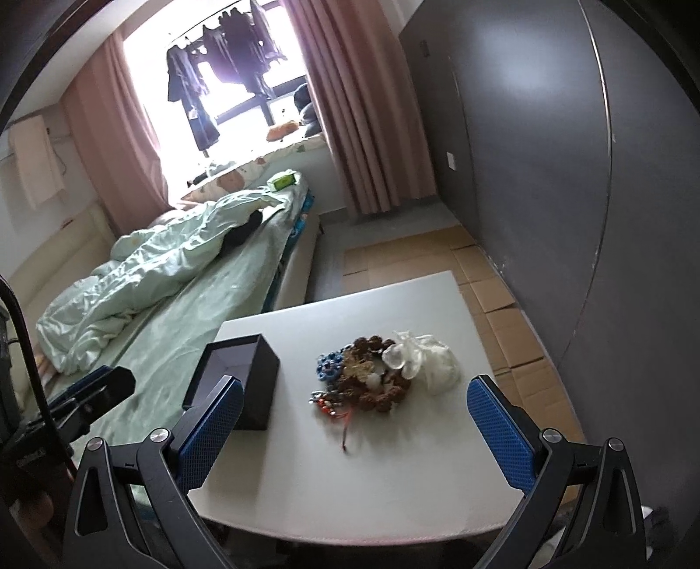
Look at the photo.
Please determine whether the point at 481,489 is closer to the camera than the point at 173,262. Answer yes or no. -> yes
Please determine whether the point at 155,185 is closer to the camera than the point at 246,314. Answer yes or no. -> no
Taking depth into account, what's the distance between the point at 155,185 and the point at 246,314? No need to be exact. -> 163 cm
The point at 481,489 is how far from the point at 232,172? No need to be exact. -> 198 cm
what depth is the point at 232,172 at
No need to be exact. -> 156 cm
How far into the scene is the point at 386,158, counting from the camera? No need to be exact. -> 142 cm
